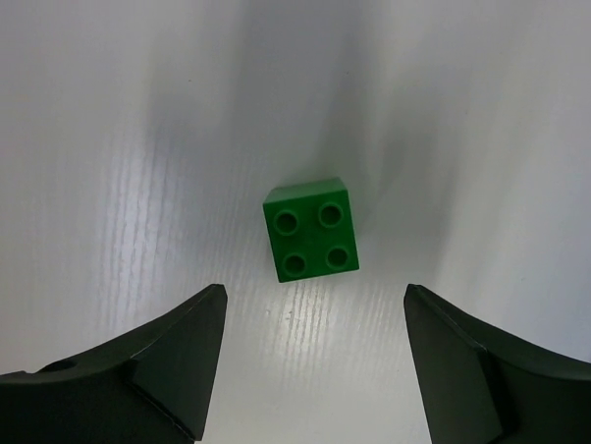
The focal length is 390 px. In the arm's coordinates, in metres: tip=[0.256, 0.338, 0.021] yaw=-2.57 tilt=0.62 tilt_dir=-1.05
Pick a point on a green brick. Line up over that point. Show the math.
Green brick: pixel (308, 215)
Spot straight below the gripper: (311, 268)
Gap right in the image ≈ -0.001 m
Gap up in the image ≈ 0.032 m
Image right, in the arm's axes = (cos(yaw), sin(yaw)) = (cos(-2.57), sin(-2.57)) = (-0.841, -0.541)
Image up, in the arm's axes = (-sin(yaw), cos(yaw)) = (0.541, -0.841)
Move = gap right × image right + gap up × image up = -0.001 × (-0.841, -0.541) + 0.032 × (0.541, -0.841) = (0.018, -0.026) m
Goal = tip + move = (0.256, 0.338) + (0.018, -0.026) = (0.274, 0.312) m
Distance to move = √(0.018² + (-0.026)²) = 0.032 m
Lined up already (within 0.02 m)? 0.032 ≥ 0.02, so no
